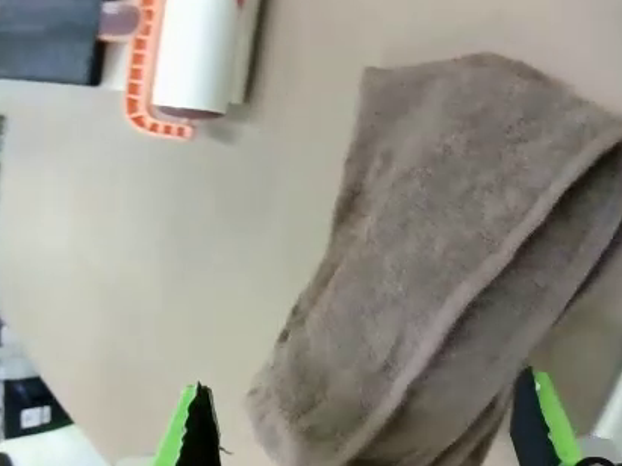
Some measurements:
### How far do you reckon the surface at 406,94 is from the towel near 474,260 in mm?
82

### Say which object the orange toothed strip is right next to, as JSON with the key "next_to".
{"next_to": "white roll"}

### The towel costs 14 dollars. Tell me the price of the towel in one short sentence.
The towel costs 14 dollars.

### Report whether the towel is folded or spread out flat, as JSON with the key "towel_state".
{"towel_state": "folded"}

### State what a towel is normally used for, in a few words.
Drying or wiping things

